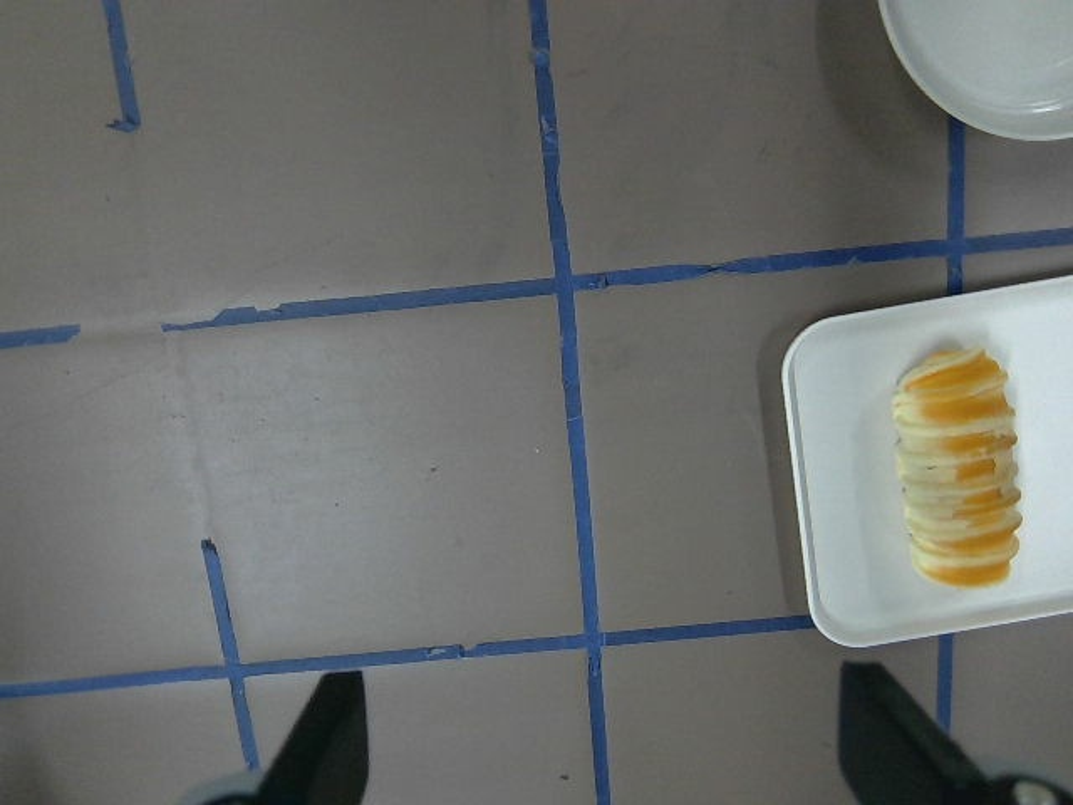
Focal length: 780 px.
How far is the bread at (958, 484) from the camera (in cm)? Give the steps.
Real size ≈ 14.4 cm
Edge pixels: (948, 350), (967, 586)
Size in pixels = √((967 − 948)² + (586 − 350)²) = 237 px
Depth = focal length × real size / size in pixels = 780 × 14.4 / 237 = 47.4 cm
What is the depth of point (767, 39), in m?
0.442
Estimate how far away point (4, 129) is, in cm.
45.2
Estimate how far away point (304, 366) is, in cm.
48.1
